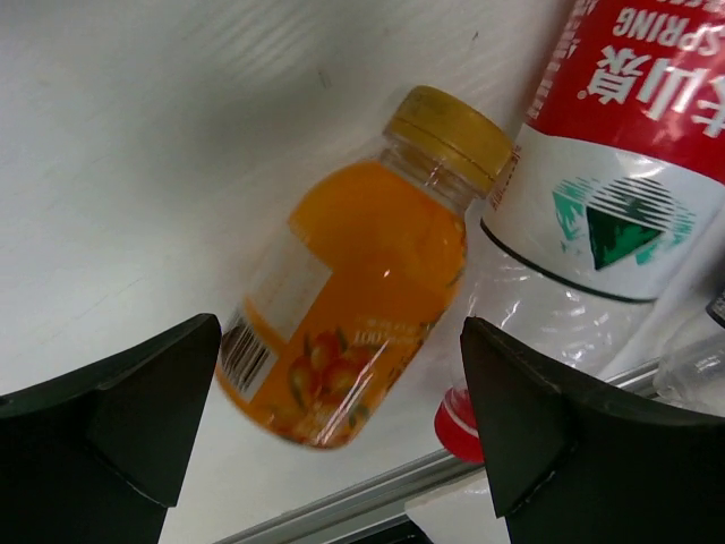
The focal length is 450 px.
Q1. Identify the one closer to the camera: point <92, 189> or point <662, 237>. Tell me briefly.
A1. It's point <662, 237>.

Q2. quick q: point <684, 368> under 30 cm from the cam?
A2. Yep

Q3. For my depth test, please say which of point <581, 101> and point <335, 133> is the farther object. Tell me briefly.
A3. Point <335, 133> is deeper.

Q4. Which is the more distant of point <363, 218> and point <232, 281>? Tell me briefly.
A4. Probably point <232, 281>.

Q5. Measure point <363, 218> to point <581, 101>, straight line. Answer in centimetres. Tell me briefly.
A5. roughly 7.0 cm

